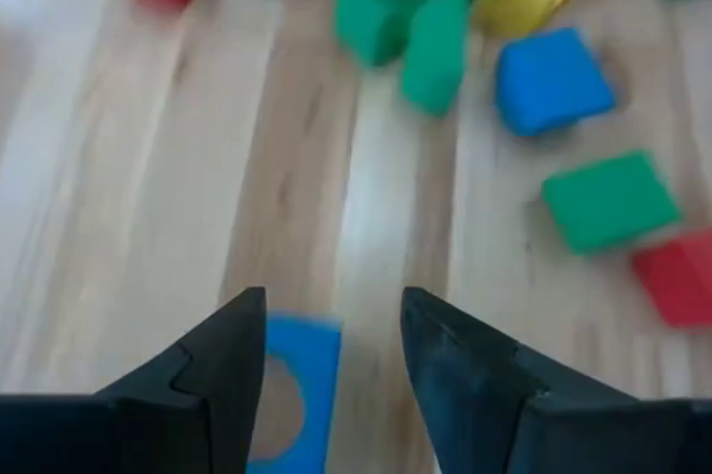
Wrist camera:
To bring the yellow block at (515, 6) to the red arch block at (681, 269), should the robot move it toward the left or the right side of the image?
A) right
B) left
A)
In this photo, with respect to the blue block at (554, 91), does the red arch block at (681, 269) appear left or right?
A) right
B) left
A)
In the image, should the yellow block at (515, 6) move up or down to reach the green block at (609, 199)?
A) up
B) down
B)
